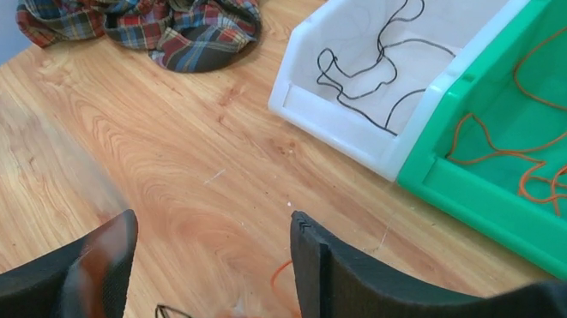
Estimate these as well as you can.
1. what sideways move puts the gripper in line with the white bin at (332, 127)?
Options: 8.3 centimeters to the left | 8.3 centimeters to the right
8.3 centimeters to the right
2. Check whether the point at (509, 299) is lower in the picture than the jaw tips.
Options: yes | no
yes
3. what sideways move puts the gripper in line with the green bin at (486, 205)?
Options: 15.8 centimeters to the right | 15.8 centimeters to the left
15.8 centimeters to the right
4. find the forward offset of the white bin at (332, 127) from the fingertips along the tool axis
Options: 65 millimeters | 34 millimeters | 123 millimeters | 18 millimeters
123 millimeters
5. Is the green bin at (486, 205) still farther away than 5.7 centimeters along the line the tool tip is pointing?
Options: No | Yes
No
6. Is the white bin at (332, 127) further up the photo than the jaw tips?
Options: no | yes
yes
